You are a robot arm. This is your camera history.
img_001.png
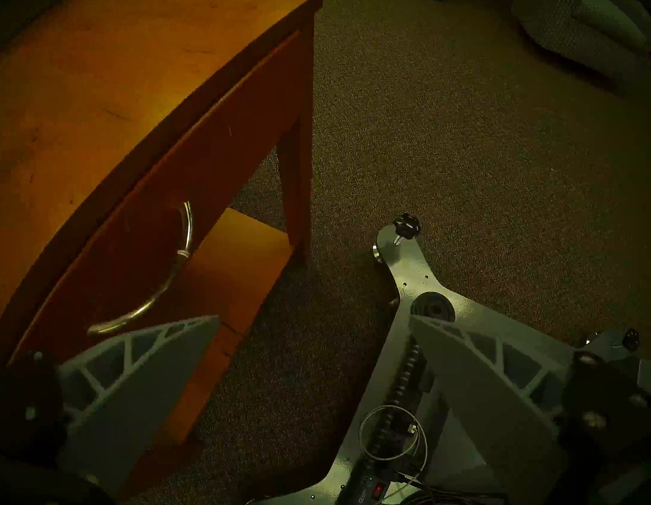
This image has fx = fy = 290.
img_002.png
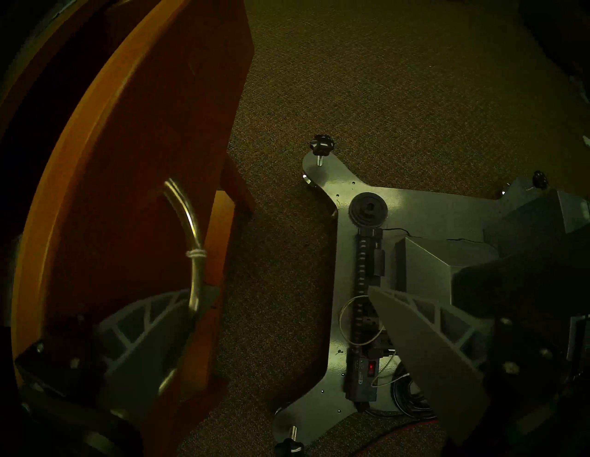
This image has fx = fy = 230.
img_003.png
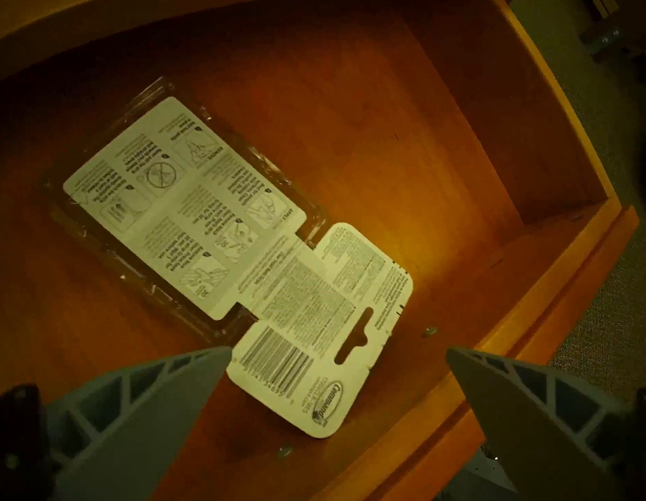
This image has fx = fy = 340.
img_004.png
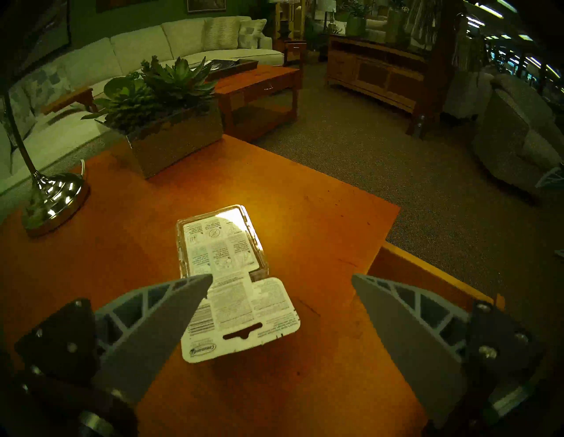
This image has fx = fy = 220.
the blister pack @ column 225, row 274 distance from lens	21.2 cm
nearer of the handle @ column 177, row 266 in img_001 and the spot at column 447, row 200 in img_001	The handle @ column 177, row 266 in img_001
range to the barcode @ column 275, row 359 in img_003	14.8 cm
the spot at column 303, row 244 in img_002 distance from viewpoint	65.0 cm
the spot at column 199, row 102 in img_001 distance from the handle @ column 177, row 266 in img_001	10.7 cm
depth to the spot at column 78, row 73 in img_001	16.8 cm
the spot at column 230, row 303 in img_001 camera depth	60.3 cm
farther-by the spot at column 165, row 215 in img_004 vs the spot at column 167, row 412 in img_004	16.1 cm
